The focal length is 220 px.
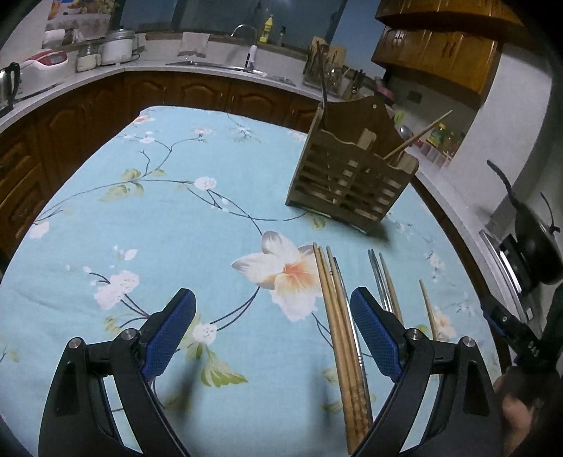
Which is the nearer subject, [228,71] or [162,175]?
[162,175]

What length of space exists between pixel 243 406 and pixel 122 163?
34.0cm

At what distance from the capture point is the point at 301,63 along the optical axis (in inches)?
50.97

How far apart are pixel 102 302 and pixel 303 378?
180mm

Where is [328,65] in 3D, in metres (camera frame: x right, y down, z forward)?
(0.406, -1.172, 1.168)

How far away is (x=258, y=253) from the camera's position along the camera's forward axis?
22.7 cm

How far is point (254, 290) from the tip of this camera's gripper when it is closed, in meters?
0.07

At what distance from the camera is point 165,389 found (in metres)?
0.11

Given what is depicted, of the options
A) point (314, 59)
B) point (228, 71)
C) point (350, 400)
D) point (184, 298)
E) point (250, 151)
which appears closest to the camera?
point (184, 298)

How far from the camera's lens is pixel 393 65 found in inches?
41.28

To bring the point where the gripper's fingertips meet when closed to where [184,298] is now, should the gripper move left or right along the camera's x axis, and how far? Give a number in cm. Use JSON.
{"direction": "left", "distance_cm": 4.3}

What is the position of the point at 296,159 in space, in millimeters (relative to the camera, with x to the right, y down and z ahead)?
(50, -142, 416)

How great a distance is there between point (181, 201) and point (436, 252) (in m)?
0.46

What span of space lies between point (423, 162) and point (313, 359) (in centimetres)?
93.4

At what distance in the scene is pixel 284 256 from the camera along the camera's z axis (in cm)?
23.4

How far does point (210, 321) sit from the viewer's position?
162 millimetres

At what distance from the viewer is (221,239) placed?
226mm

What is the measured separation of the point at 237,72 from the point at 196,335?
1294 mm

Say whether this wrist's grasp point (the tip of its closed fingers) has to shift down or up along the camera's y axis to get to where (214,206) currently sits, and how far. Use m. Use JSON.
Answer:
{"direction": "up", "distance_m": 0.065}

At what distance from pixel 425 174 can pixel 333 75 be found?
1.15m

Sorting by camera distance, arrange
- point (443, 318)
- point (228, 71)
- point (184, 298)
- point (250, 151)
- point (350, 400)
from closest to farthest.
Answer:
point (184, 298), point (350, 400), point (443, 318), point (250, 151), point (228, 71)

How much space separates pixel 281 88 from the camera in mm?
1020

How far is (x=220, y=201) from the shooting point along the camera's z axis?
0.27 m

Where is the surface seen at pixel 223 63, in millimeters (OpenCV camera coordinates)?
(-366, -1291, 1279)

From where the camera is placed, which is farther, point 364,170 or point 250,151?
point 250,151

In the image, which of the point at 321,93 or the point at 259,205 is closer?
the point at 259,205

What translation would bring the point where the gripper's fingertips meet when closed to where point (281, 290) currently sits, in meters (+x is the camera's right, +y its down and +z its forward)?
(0.010, 0.023, 0.073)
